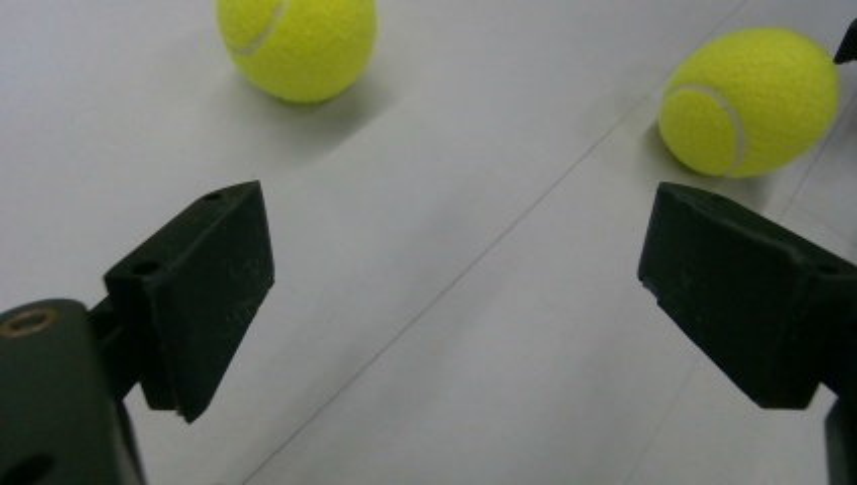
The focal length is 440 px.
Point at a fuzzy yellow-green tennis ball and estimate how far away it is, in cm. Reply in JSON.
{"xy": [748, 108], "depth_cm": 17.7}
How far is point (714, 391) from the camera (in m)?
0.170
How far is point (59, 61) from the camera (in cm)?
20.0
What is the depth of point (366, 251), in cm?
17.5
